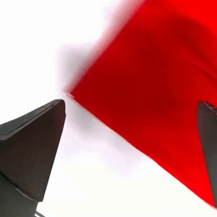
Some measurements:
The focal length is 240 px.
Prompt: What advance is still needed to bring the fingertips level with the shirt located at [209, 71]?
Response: approximately 1.9 inches

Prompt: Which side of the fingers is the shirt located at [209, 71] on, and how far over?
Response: right by 2.5 inches

